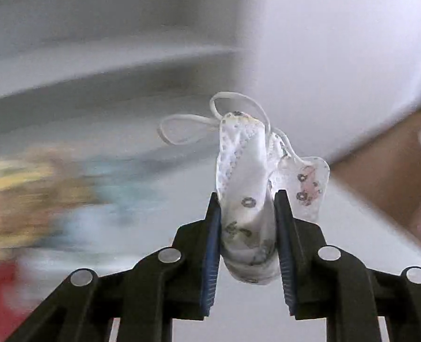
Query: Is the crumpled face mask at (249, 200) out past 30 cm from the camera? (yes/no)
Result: No.
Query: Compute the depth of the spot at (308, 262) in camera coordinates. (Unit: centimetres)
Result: 8.0 cm.
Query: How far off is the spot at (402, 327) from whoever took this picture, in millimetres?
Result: 55 mm.
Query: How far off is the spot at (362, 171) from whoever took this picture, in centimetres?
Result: 143.8 cm.
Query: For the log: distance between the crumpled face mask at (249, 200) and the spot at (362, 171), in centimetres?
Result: 155.5 cm.
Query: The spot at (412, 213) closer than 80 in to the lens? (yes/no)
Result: Yes.
